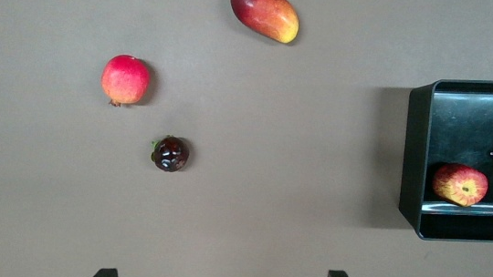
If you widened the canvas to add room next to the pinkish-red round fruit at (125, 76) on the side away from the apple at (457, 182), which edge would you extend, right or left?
left
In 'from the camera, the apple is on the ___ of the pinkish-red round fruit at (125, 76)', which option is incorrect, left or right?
left
